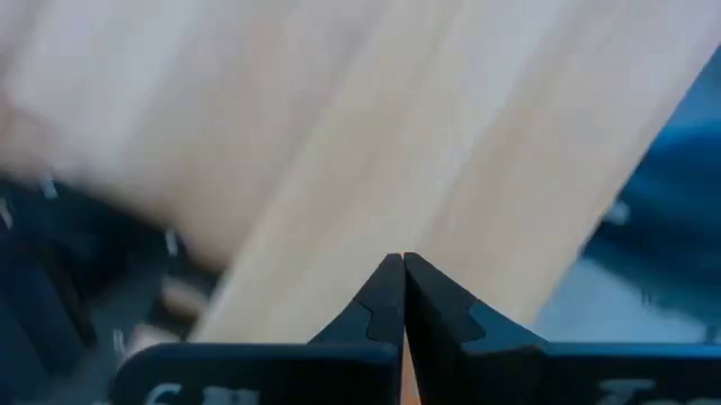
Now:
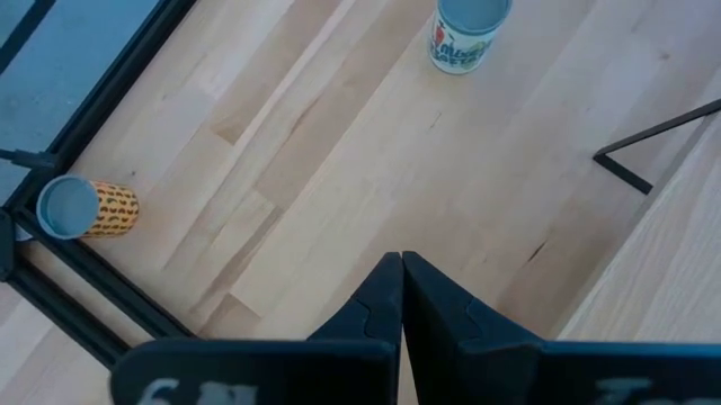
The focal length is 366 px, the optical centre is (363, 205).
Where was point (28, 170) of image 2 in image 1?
out of view
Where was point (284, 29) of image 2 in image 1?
out of view
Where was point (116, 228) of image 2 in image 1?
out of view
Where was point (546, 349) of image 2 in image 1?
on the gripper
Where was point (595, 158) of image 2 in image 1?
out of view
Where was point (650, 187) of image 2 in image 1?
out of view
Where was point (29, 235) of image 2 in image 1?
out of view
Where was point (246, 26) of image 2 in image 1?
out of view
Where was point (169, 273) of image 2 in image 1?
out of view
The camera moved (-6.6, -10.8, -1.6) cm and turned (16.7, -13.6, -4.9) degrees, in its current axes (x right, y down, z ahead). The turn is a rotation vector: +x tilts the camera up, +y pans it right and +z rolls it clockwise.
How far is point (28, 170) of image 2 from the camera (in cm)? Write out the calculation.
Match in image 1: out of view, so can't triangulate
Depth ≈ 40.5 cm
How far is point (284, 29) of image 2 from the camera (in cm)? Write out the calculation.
Match in image 1: out of view, so can't triangulate
Depth ≈ 41.9 cm
